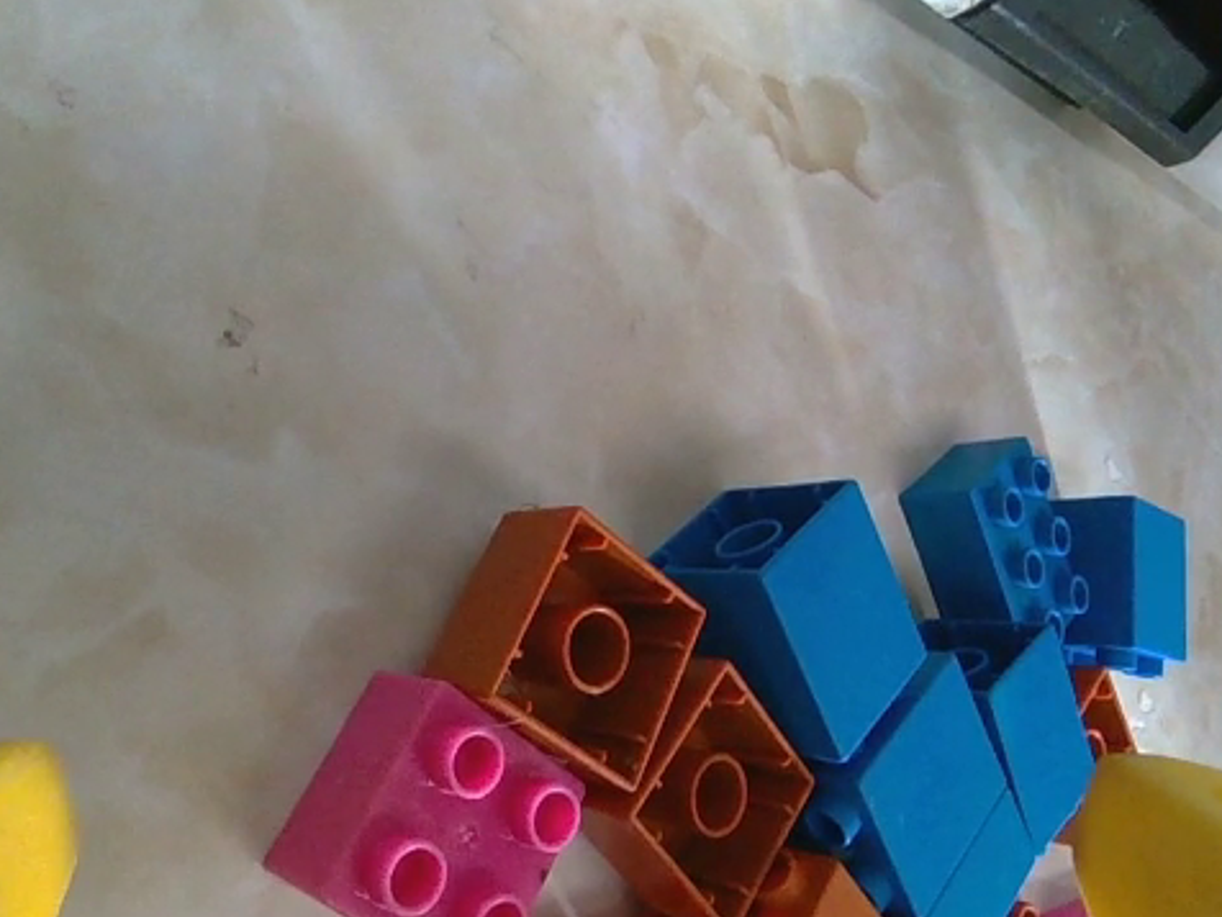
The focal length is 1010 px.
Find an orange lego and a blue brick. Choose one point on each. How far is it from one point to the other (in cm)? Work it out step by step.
Orange lego: pixel (568, 635), depth ≈ 14.9 cm
Blue brick: pixel (791, 576), depth ≈ 16.7 cm
Gap across the image ≈ 3.7 cm
Depth gap = 16.7 - 14.9 = 1.8 cm
Distance = sqrt(gap across the image^2 + depth gap^2) = sqrt(3.7^2 + 1.8^2) = 4.1 cm
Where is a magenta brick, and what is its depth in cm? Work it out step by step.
Position in the image: (424, 833)
Opposite edges: (324, 757), (540, 886)
Size in the image = sqrt((540 - 324)^2 + (886 - 757)^2) = 252 px
True size ≈ 3.6 cm
Depth = focal length * true size / size in the image = 1010 * 3.6 / 252 = 14.4 cm
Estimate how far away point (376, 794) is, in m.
0.130
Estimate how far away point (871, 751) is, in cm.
17.8
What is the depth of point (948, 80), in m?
0.281
